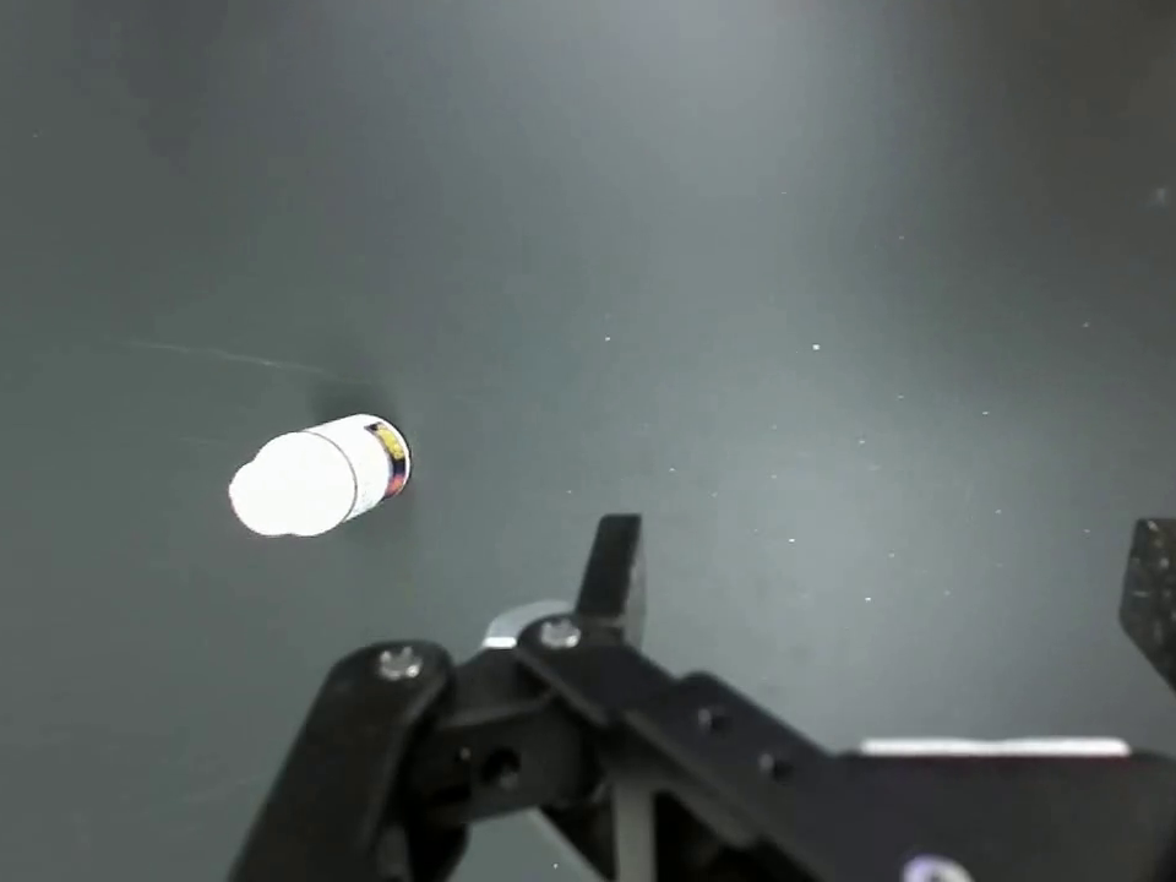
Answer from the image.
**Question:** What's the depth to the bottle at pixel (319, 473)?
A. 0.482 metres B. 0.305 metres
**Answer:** A. 0.482 metres

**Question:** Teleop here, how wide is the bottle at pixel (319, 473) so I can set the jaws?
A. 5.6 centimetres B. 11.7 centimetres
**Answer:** A. 5.6 centimetres

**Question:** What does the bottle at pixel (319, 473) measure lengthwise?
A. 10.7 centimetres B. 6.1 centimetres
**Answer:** A. 10.7 centimetres

